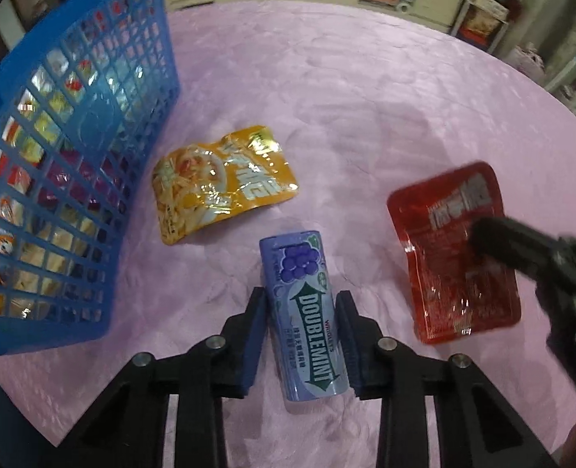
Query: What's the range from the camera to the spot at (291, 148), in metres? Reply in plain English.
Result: The spot at (291, 148) sits 0.159m from the camera.
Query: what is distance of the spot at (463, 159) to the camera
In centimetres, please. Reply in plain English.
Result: In camera coordinates, the spot at (463, 159) has a depth of 16.1cm.
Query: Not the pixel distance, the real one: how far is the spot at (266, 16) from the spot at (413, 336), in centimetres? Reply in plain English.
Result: A straight line from the spot at (266, 16) to the spot at (413, 336) would be 36.5cm long.
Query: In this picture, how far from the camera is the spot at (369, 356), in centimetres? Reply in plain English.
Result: The spot at (369, 356) sits 7.3cm from the camera.
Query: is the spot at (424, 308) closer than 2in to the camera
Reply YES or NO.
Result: NO
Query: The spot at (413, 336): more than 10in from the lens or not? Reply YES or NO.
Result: NO
